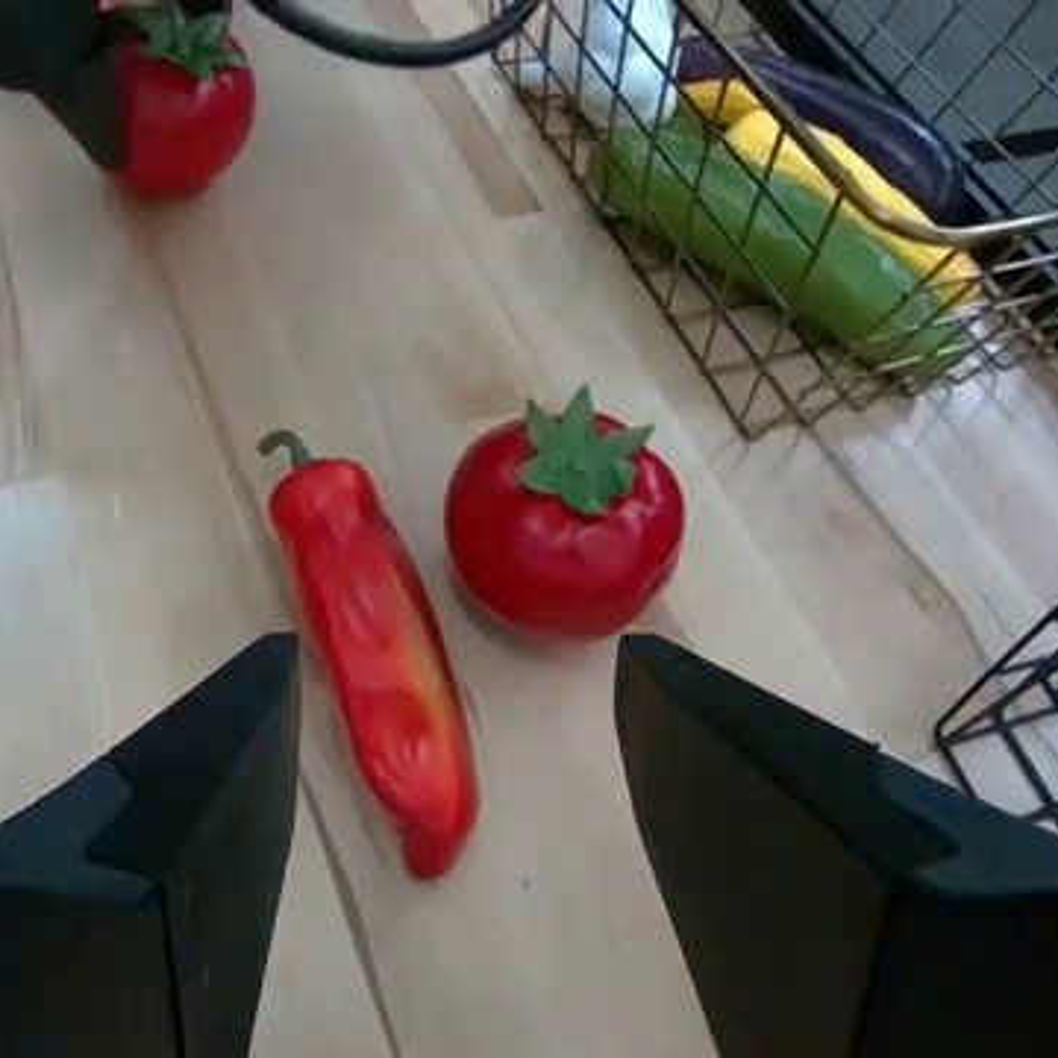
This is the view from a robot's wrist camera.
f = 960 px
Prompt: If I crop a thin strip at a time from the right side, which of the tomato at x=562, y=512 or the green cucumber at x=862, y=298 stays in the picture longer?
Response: The tomato.

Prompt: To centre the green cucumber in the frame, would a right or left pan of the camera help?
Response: Right.

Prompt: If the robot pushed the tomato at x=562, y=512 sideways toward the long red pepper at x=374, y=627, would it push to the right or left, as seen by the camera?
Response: Left.

